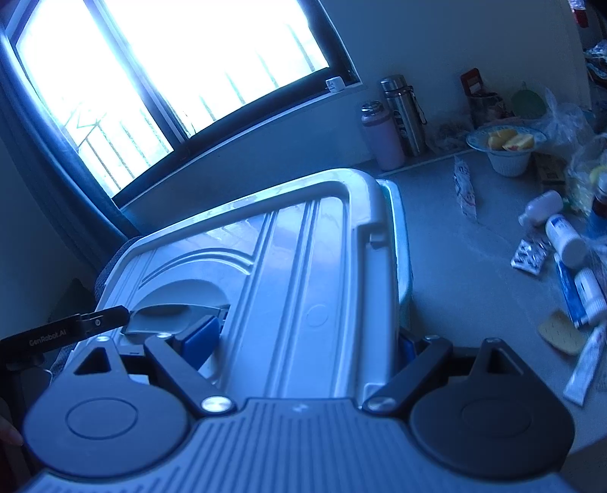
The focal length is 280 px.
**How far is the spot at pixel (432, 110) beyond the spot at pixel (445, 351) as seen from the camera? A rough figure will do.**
approx. 58 cm

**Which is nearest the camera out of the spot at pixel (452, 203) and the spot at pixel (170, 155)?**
the spot at pixel (452, 203)

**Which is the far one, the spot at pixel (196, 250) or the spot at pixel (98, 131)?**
the spot at pixel (98, 131)

